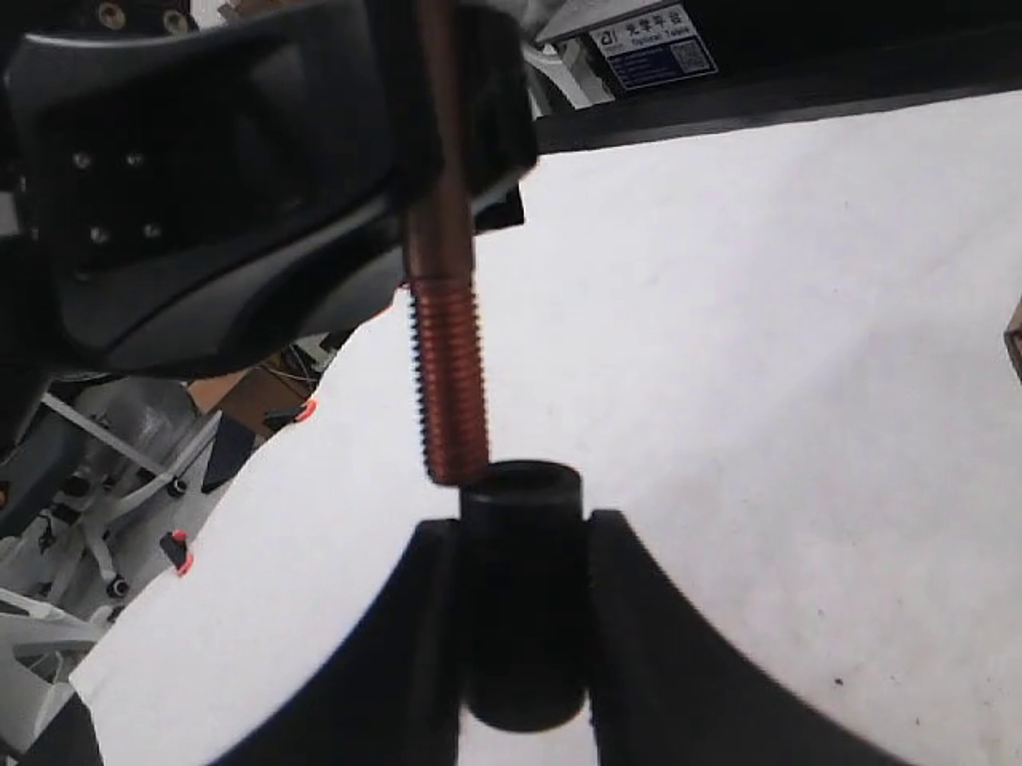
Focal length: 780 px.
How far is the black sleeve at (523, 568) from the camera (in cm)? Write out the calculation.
True size ≈ 3.6 cm
Edge pixels: (519, 460), (530, 731)
Size in pixels = √((530 - 519)² + (731 - 460)²) = 271 px
Distance = focal length · true size / size in pixels = 780 · 3.6 / 271 = 10.4 cm
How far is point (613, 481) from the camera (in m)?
0.415
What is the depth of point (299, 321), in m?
0.147
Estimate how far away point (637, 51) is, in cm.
75.5
